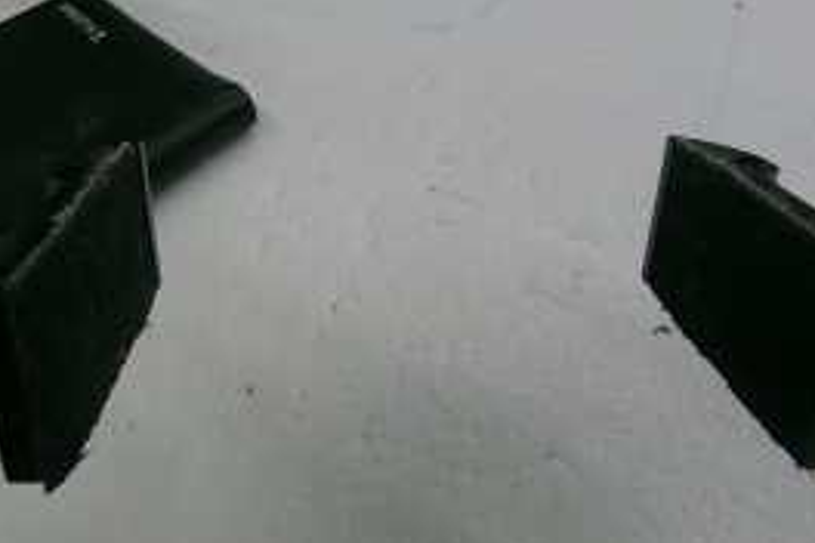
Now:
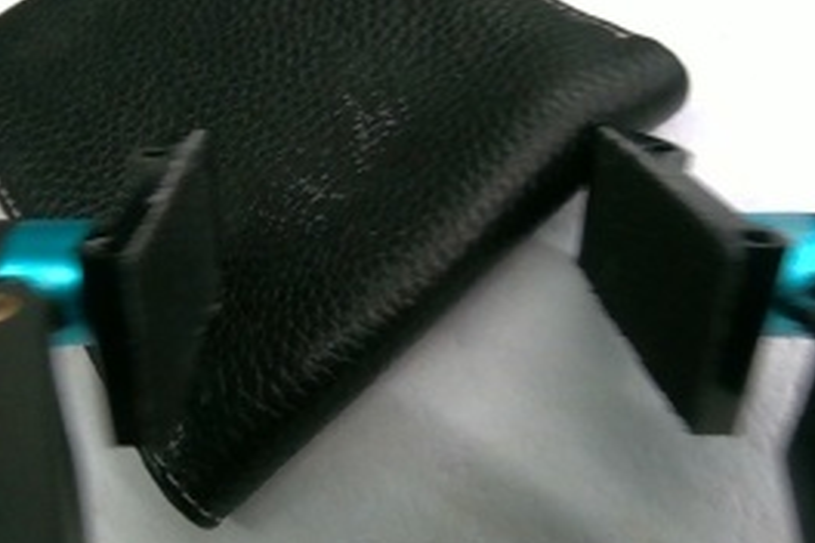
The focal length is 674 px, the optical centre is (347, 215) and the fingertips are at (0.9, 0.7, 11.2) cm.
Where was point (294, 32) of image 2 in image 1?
[58, 85]
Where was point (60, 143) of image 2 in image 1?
out of view
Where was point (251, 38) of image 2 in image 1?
[33, 89]
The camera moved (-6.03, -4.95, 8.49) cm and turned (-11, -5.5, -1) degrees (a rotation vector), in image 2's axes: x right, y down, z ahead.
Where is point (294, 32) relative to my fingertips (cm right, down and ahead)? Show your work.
Same point in image 1: (58, 85)
Lens distortion: small
Without the rotation = (58, 85) rotated by (11, 5.5, 1) degrees = (121, -53)
Parallax in x = 121 - 294 = -173 px
Pixels from centre = 121 - 347 = -226 px
Depth = (focal length * move right - pixels from centre * move ahead) / parallax = (674 * (-6.03) - (-226) * 8.49) / (-173) = (-4064.22 - (-1918.74)) / (-173) = -2145.48 / (-173) = 12.4 cm
Right of the camera = (x - centre x) * depth / focal length = (294 - 347) * 12.4 / 674 = -1.0 cm
Down from the camera = (y - centre y) * depth / focal length = (32 - 215) * 12.4 / 674 = -3.4 cm
Offset = (right, down, depth) - fingertips = (-1.0, -3.4, 12.4) - (0.9, 0.7, 11.2) = (-1.9, -4.1, 1.2) cm
Would the fingertips close on that exact spot? no
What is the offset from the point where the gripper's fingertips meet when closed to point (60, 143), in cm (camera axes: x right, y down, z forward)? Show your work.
Same point in image 1: out of view, so can't triangulate
Depth by eye: about 11.6 cm
Right of the camera = (x - centre x) * depth / focal length = (60 - 347) * 11.6 / 674 = -4.9 cm
Down from the camera = (y - centre y) * depth / focal length = (143 - 215) * 11.6 / 674 = -1.2 cm
Offset = (right, down, depth) - fingertips = (-4.9, -1.2, 11.6) - (0.9, 0.7, 11.2) = (-5.8, -1.9, 0.4) cm
Would the fingertips close on that exact spot? no
